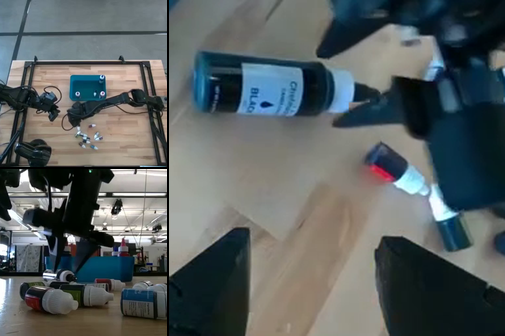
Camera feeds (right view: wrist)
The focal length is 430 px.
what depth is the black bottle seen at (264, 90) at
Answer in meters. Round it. 0.24m.
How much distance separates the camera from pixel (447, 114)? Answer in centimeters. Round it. 18cm.
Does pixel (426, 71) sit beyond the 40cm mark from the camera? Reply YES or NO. NO.
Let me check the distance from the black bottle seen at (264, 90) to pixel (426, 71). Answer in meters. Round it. 0.15m.
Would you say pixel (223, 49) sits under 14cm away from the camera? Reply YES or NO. NO.
